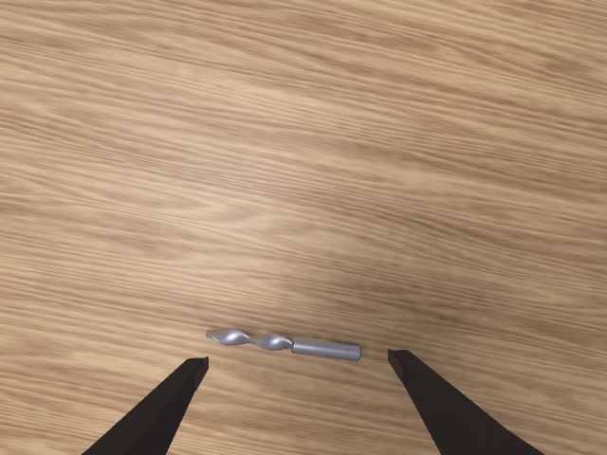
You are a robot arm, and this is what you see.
### How far does the surface at (x=494, y=371) lie from the point of view of this shot? No need to be exact.
17 cm

### If I drew a straight line from the surface at (x=320, y=100) to the surface at (x=228, y=95), how long would it be? No need to be exact.
5 cm

### How far off is the surface at (x=579, y=160) from whoever took this picture? No need to be exact.
17 cm

### The surface at (x=52, y=380): less than 38 cm from camera? (yes/no)
yes

### Please tell me the depth of the surface at (x=228, y=95) as seen from the camera. No need to be exact.
17 cm

### In this picture, how far from the camera is the surface at (x=320, y=100)? No need to be exact.
17 cm

### What depth does the camera see the surface at (x=35, y=130) at? No need to be exact.
16 cm

